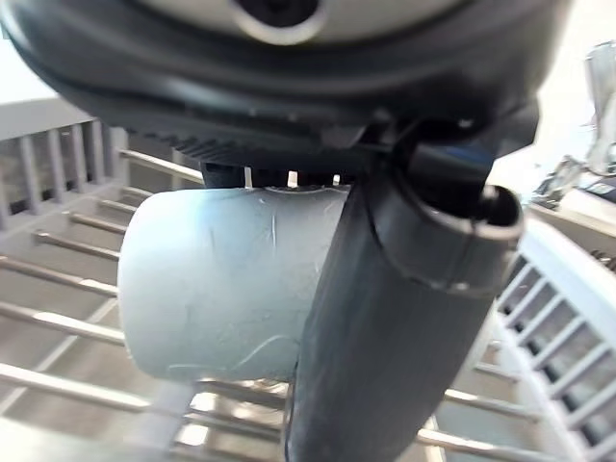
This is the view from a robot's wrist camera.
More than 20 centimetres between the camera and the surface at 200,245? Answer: no
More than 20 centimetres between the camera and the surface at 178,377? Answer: no
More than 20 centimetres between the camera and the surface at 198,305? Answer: no
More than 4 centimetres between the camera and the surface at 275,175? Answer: yes
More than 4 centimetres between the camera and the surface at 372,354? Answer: yes
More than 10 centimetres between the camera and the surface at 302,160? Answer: no
